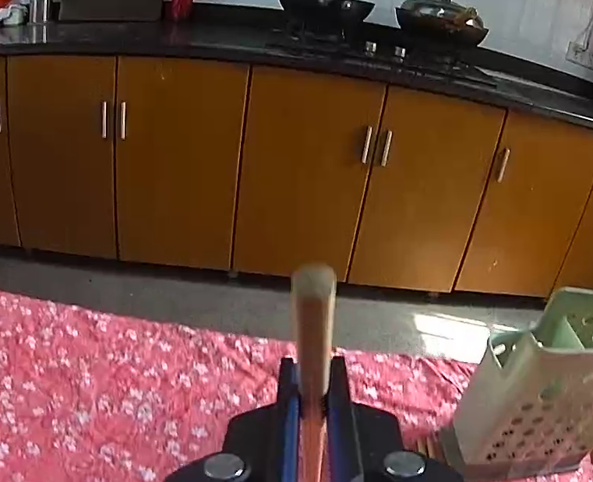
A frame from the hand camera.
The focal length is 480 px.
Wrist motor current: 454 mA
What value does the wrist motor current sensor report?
The wrist motor current sensor reports 454 mA.
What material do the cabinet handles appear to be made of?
Silver-coloured metal
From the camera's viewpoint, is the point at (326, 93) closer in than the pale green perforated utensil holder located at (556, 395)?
no
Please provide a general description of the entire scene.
The photo shows a kitchen with a row of brown cabinets beneath a dark countertop, on which two pans are partly visible. In the foreground, a dark gripper holds a slender, wooden-looking stick above a floral cloth. A pale, perforated holder stands on the right.
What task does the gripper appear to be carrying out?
The gripper appears to be handling a slender, wooden-looking stick near a perforated holder.
